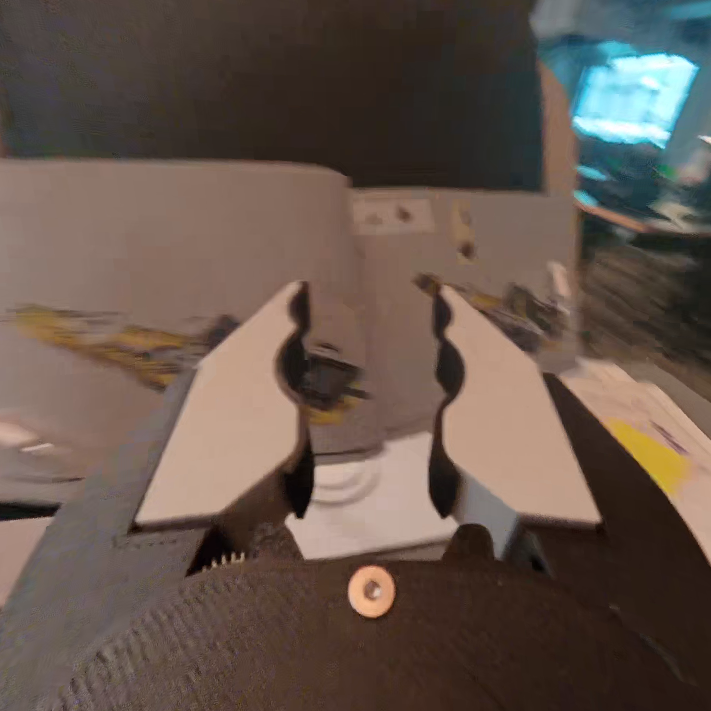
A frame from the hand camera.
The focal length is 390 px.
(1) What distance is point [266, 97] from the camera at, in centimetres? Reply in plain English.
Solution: Point [266, 97] appears at a camera distance of 17.0 centimetres.
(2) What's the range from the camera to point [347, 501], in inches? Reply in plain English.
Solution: The z-distance from the camera to point [347, 501] is 13.2 inches.
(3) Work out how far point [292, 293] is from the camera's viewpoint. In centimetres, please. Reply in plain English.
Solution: Looking through the camera, point [292, 293] is about 12.5 centimetres away.
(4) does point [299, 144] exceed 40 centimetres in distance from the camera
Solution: No.
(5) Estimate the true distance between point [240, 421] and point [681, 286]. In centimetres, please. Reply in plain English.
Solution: The segment joining point [240, 421] and point [681, 286] has a length of 412.8 centimetres.
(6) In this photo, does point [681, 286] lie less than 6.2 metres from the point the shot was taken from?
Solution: Yes.
